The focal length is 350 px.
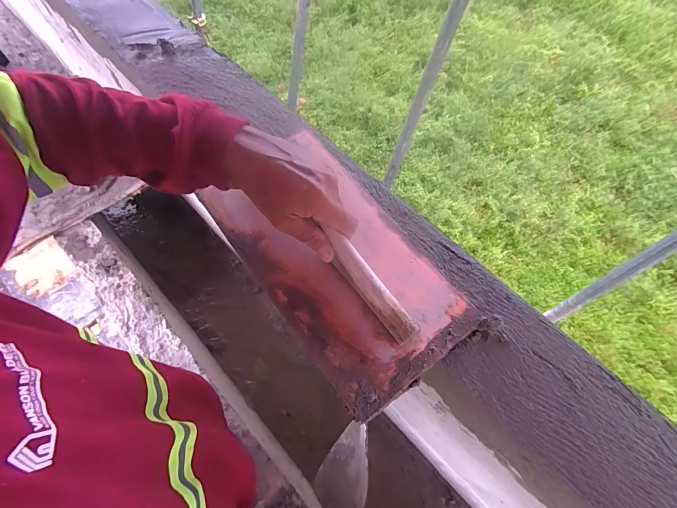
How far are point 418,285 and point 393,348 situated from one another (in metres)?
0.07

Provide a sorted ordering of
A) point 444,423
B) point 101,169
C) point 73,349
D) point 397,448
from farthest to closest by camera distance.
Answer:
point 397,448
point 444,423
point 101,169
point 73,349

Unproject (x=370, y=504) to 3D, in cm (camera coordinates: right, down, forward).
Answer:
(8.1, 64.1, 89.3)

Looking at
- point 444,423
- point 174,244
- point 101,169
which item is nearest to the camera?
point 101,169

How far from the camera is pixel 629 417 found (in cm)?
33.6

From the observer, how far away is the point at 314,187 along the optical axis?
0.32 meters

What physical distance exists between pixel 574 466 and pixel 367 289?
0.24m

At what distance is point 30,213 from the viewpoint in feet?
2.78

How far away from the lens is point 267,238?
15.51 inches

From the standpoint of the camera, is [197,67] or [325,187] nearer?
[325,187]

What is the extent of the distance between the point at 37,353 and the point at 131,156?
0.18 m

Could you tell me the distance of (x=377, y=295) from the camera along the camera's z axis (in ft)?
1.10

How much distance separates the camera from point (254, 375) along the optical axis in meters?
1.00

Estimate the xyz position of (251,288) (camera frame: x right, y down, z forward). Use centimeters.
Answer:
(-27.3, 10.8, 110.0)

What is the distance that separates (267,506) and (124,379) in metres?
0.47

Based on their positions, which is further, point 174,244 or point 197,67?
point 174,244

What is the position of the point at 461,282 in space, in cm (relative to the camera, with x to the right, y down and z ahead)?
(13.7, 3.2, 39.4)

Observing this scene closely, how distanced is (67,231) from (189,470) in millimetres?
747

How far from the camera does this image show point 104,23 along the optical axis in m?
0.57

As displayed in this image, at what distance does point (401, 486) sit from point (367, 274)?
2.670 feet

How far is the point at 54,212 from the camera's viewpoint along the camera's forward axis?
33.68 inches

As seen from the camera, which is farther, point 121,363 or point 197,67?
point 197,67

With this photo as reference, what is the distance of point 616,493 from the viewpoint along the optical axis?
0.31 metres
